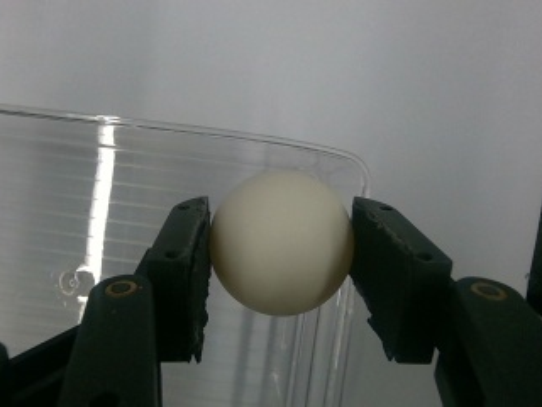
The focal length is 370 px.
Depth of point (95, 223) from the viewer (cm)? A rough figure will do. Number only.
20

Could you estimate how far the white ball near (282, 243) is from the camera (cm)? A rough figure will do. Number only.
8

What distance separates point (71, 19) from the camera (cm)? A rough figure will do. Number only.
19

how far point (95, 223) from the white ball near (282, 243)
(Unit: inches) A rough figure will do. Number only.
6

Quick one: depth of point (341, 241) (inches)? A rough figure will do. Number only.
3

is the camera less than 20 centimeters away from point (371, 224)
Yes

